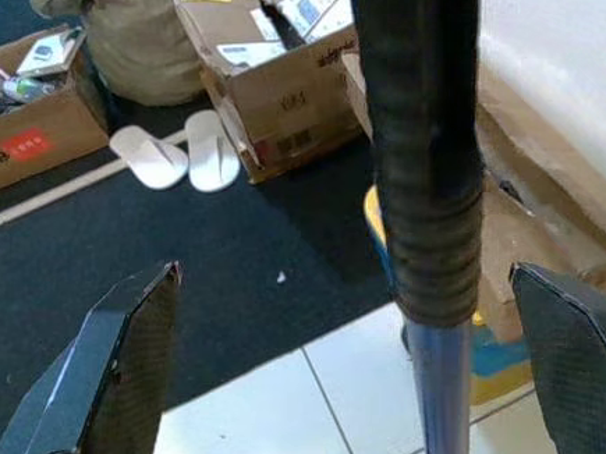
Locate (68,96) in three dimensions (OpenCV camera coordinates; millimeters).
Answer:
(-484, -269, 1150)

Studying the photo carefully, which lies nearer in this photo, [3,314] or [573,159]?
[573,159]

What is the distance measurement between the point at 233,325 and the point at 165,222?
0.28 m

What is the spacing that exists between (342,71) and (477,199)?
839 millimetres

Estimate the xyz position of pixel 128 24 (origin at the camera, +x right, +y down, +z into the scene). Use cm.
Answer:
(-34.2, -39.9, 109.0)

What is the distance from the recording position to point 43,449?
0.216ft

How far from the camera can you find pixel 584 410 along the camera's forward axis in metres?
0.08

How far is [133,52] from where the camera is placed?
113.3cm

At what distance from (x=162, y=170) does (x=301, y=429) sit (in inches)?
24.28

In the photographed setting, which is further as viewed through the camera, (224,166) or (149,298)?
(224,166)

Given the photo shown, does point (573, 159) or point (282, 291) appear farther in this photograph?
point (282, 291)

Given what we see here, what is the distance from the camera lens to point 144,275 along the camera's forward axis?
9.8 cm

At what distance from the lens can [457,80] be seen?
0.07 m

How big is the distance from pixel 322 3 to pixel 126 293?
0.92m

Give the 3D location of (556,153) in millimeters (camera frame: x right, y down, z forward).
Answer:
(248, -71, 547)

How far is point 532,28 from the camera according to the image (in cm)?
58.2

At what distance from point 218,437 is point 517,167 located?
21.99 inches

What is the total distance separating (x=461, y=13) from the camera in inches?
2.72

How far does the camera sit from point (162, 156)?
1.19m

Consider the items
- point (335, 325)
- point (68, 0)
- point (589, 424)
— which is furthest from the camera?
point (68, 0)

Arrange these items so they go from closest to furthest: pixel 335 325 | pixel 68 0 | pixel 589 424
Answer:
pixel 589 424, pixel 335 325, pixel 68 0

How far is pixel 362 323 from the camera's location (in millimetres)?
865

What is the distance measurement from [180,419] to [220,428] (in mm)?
67
